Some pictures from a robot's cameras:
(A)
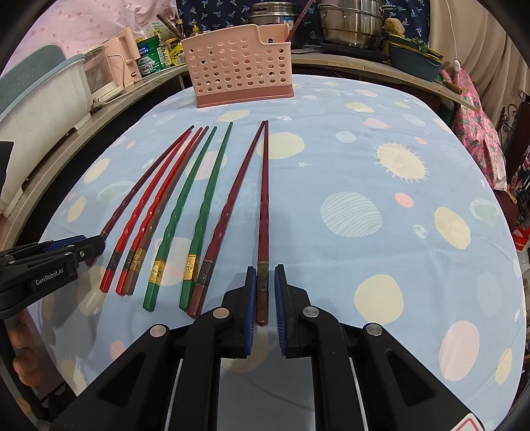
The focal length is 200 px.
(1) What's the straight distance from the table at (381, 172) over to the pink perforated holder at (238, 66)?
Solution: ~28 centimetres
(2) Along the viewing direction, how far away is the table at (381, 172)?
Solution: ~18 centimetres
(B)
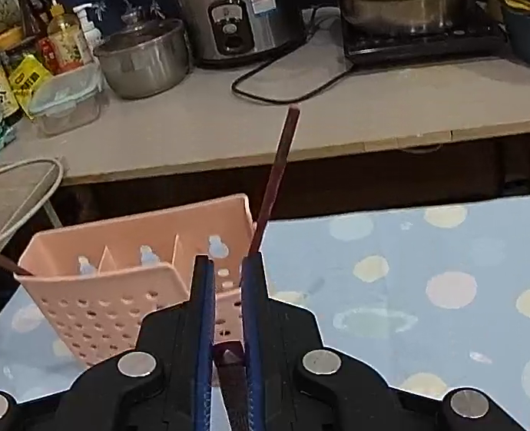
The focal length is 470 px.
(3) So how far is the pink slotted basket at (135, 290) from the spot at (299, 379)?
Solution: ~27 centimetres
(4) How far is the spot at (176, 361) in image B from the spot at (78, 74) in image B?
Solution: ~95 centimetres
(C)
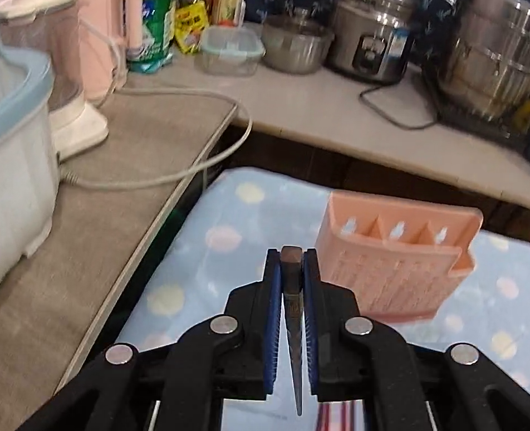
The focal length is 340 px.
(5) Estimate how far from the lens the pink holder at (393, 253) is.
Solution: ~31 centimetres
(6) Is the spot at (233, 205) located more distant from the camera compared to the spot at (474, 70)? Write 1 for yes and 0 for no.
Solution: 0
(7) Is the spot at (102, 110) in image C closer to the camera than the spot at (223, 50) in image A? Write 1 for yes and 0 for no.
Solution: 0
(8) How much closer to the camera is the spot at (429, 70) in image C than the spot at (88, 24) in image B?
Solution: 16 centimetres
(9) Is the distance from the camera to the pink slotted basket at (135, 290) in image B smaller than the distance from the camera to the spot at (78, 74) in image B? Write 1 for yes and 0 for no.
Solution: 1
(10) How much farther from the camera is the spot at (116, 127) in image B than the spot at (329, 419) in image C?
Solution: 48 centimetres
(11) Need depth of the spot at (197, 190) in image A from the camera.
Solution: ~19 centimetres
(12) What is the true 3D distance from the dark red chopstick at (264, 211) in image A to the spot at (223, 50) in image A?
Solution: ~30 centimetres
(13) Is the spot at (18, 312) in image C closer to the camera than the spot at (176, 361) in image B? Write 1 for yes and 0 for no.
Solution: 0
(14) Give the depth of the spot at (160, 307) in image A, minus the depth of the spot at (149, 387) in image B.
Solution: 5 centimetres
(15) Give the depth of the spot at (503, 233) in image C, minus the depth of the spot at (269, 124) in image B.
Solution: 13 centimetres
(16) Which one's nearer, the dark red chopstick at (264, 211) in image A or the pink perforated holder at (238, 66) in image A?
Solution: the dark red chopstick
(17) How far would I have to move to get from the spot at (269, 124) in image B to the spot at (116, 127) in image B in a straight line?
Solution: ~29 centimetres
